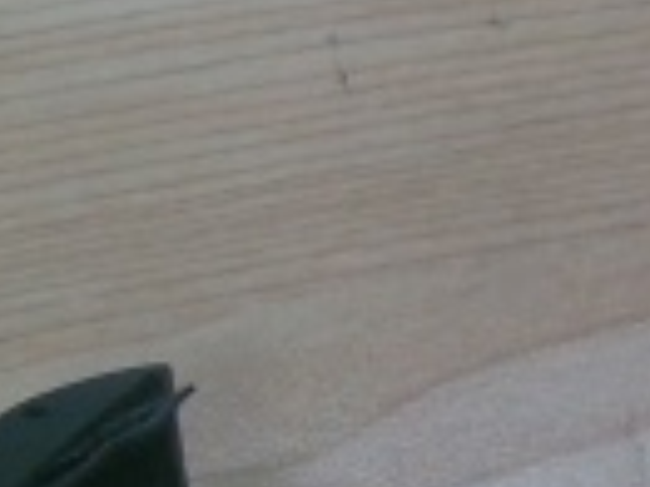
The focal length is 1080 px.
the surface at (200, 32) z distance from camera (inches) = 5.5
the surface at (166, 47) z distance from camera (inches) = 5.5
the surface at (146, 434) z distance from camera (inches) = 3.3
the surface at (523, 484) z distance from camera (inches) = 4.0
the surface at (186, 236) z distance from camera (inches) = 4.9
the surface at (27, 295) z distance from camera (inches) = 4.9
